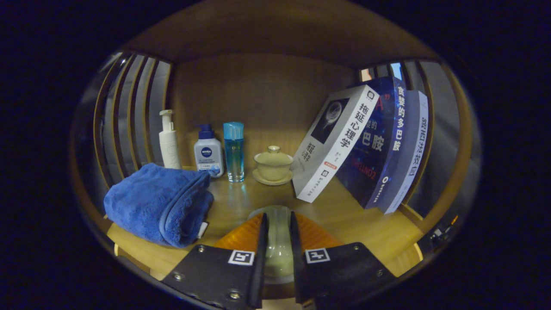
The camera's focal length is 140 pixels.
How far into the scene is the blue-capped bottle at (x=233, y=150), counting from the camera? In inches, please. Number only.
10.6

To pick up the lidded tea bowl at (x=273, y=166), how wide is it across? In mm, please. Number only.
67

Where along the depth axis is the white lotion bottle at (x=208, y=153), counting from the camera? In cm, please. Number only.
27.7

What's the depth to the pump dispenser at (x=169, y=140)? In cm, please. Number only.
23.7

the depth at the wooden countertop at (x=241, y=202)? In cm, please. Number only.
23.2

